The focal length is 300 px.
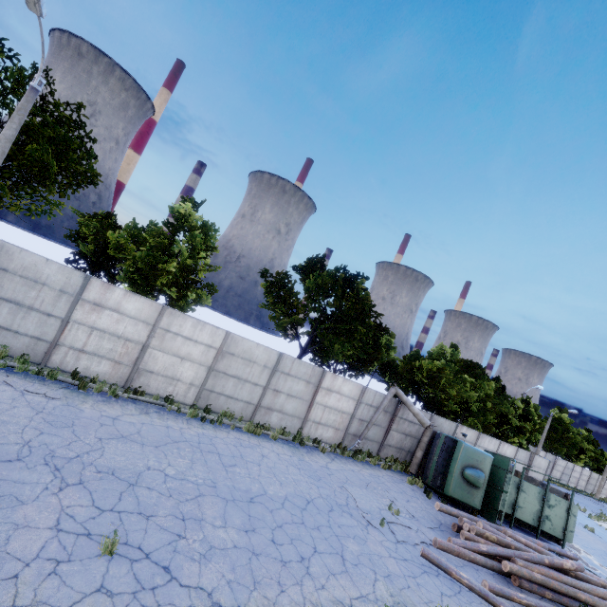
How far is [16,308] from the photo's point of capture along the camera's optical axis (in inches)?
425

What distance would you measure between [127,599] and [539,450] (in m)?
51.4

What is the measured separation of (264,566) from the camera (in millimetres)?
6867

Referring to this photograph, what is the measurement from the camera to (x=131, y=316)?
1230cm

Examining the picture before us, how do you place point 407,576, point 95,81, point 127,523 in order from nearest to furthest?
1. point 127,523
2. point 407,576
3. point 95,81

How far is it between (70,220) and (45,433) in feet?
265

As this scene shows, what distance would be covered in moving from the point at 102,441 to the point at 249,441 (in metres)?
5.80

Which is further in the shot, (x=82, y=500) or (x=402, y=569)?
(x=402, y=569)

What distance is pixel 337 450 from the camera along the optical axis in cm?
1619

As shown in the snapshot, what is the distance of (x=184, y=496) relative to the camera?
26.0ft

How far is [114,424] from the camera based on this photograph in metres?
9.68

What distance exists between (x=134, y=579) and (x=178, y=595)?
83 centimetres

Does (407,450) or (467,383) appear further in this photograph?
(467,383)

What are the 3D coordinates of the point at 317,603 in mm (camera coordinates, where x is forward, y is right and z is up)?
(6539, 296, -6468)

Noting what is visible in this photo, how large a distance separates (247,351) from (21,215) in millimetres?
76030

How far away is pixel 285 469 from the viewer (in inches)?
467

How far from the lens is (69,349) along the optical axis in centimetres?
1156

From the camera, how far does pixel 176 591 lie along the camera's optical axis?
548 cm

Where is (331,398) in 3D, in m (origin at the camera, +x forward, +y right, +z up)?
(16.83, 1.55, -5.29)

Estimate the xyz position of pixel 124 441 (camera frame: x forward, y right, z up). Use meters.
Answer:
(9.06, -5.34, -4.12)

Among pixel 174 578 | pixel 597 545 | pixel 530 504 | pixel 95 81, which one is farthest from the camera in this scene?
pixel 95 81

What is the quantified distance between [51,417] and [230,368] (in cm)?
674

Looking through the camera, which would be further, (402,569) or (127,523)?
(402,569)
